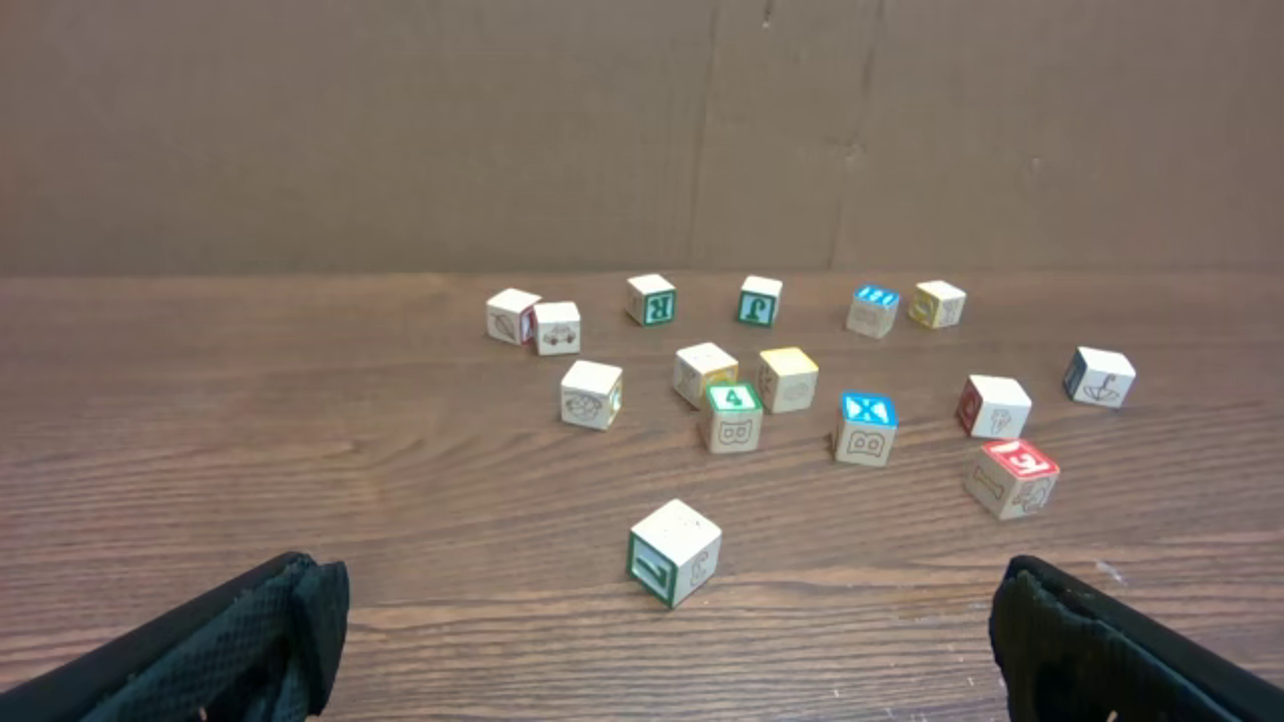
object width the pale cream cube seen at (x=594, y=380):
0.035 m.
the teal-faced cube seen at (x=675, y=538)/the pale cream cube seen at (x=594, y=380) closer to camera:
The teal-faced cube.
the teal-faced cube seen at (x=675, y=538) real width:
0.042 m.
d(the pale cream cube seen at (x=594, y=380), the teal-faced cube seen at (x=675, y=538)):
0.136 m.
